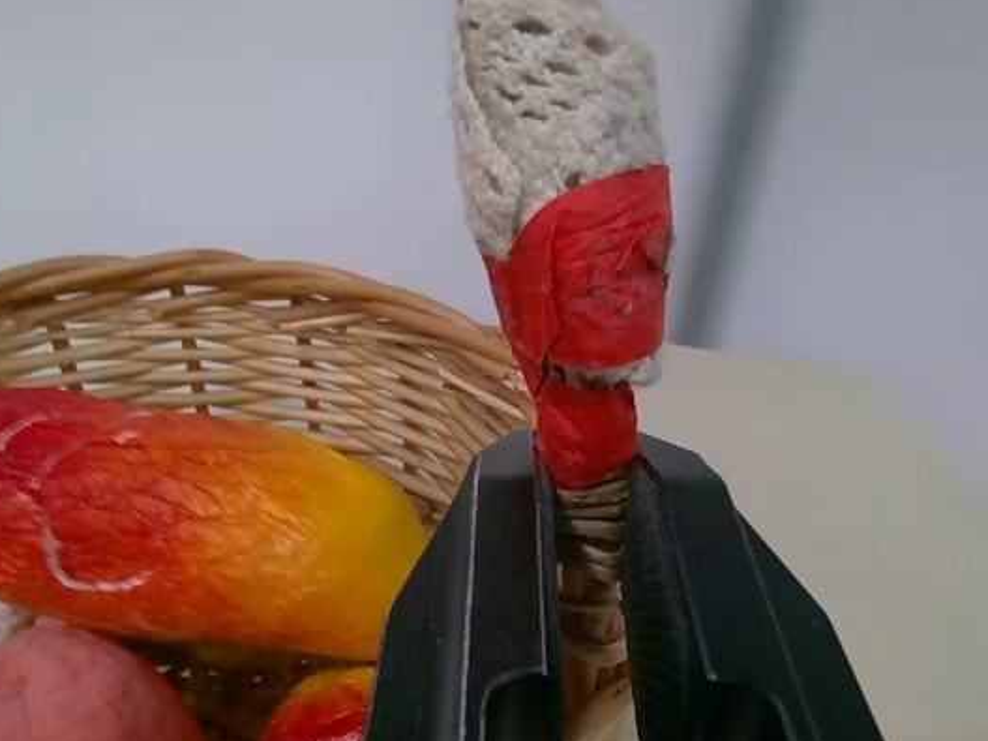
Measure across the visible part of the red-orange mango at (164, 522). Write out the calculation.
Actual size ≈ 4.8 cm
Opposite edges: (145, 636), (183, 415)
Size in pixels = √((183 − 145)² + (636 − 415)²) = 224 px
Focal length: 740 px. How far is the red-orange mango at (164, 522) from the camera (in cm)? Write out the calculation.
Depth = focal length × actual size / size in pixels = 740 × 4.8 / 224 = 15.9 cm
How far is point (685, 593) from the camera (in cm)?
6.5
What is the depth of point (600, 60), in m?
0.07
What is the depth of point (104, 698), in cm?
14.7
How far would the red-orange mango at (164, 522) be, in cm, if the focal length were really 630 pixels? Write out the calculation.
Depth = focal length × actual size / size in pixels = 630 × 4.8 / 224 = 13.5 cm
